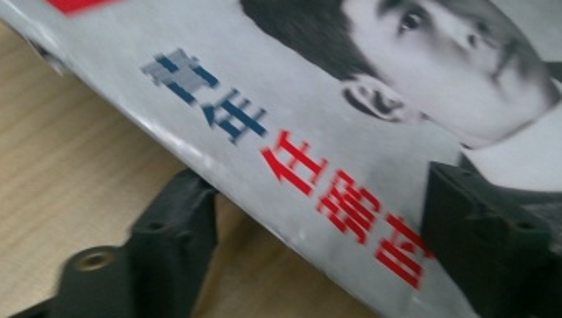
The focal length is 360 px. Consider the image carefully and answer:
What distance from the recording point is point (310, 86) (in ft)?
0.348

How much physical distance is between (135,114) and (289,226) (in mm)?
46

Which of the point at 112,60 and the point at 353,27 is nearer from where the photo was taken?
the point at 112,60

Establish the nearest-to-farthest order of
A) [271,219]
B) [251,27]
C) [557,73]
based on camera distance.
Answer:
[271,219], [251,27], [557,73]

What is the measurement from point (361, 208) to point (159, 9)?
7.9cm

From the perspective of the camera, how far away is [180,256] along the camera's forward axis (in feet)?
0.229

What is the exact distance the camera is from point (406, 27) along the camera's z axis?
14.5cm

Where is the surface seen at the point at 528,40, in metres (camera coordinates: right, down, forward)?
(0.113, -0.054, 0.164)

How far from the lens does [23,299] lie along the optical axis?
107 millimetres

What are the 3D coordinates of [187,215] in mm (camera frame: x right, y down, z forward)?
(-19, 11, 73)

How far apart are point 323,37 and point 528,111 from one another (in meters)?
0.091

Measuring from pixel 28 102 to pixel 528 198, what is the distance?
179 millimetres

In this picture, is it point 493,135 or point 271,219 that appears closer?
point 271,219

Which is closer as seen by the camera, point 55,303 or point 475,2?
point 55,303

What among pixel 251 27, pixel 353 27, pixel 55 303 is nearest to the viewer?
pixel 55 303

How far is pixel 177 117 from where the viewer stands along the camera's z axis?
0.090 m

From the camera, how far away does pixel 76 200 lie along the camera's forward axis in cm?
12.3

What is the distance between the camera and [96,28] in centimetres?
9.2

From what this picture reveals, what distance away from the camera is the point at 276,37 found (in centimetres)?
11.4

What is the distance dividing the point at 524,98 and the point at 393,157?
85mm

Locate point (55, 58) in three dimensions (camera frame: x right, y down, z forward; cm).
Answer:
(-5.6, -2.5, 8.8)

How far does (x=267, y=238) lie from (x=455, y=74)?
0.097 m

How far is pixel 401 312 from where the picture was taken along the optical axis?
3.46 inches
